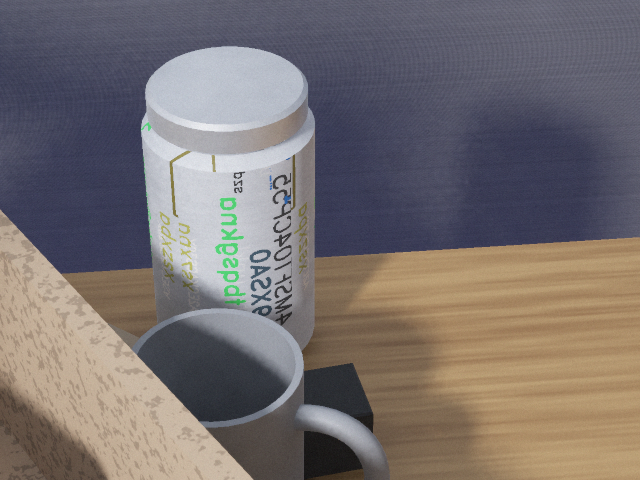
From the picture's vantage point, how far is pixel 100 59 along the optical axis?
105.3cm

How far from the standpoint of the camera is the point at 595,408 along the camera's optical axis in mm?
641

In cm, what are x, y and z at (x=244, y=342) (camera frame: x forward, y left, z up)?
(56.4, 3.0, -4.1)

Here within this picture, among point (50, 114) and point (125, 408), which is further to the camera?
point (50, 114)

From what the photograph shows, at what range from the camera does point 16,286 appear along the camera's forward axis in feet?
1.756

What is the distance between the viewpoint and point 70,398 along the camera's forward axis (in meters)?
0.529

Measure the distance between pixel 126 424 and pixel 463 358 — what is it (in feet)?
0.742

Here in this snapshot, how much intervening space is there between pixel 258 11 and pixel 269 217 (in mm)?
473

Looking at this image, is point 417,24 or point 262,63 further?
point 417,24

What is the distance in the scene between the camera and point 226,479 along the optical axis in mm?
440

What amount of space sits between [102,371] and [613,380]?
27.2cm

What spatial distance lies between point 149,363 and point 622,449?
216 mm

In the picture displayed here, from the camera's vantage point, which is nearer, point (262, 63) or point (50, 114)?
point (262, 63)

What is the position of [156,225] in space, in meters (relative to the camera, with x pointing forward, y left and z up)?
(0.618, 0.072, 0.006)

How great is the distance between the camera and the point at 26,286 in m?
0.525

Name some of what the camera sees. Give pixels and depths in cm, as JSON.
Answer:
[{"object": "jar", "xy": [232, 186], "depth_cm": 58.4}]

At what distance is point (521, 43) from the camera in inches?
42.71

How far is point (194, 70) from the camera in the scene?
0.607 meters
